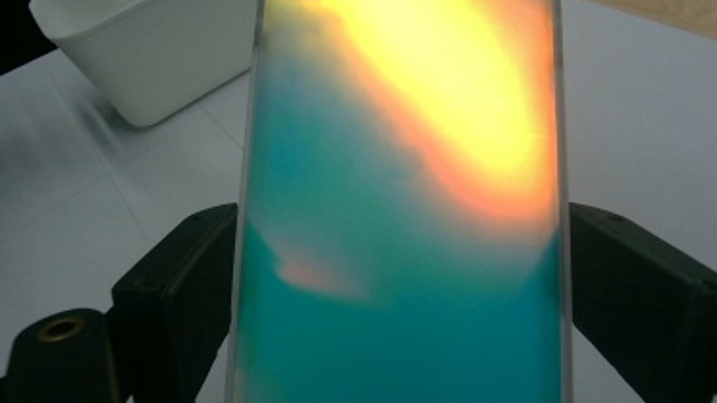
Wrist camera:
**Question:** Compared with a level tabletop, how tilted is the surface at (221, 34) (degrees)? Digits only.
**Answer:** 86

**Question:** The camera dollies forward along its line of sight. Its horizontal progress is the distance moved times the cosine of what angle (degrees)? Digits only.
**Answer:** 52

